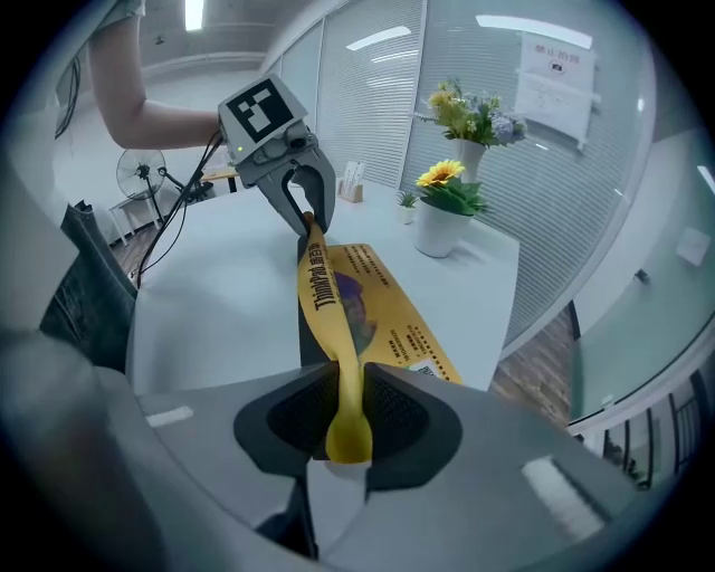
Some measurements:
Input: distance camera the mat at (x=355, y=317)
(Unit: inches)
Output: I'd estimate 7.7 inches.
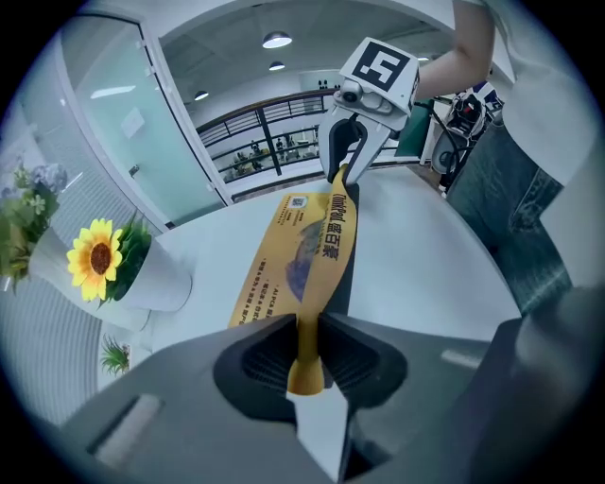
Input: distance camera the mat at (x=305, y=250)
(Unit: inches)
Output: I'd estimate 7.9 inches.
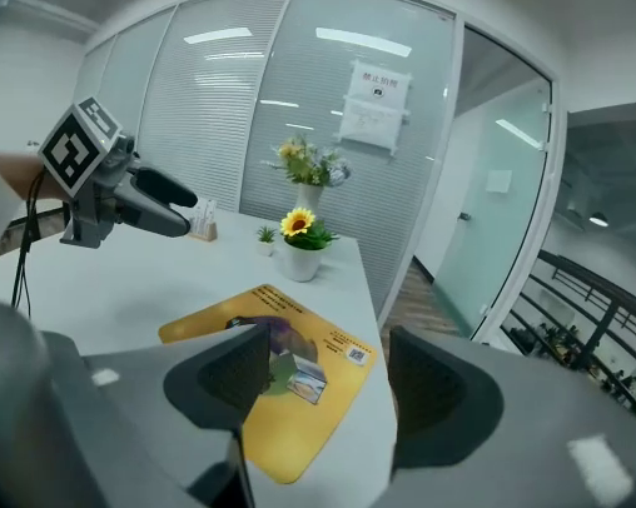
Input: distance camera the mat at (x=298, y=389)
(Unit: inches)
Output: I'd estimate 9.0 inches.
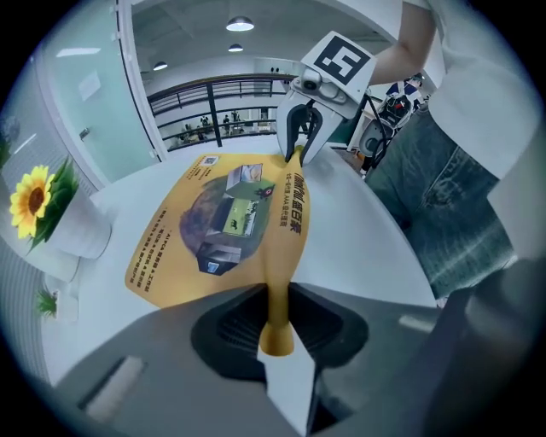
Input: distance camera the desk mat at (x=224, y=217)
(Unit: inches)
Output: I'd estimate 6.5 inches.
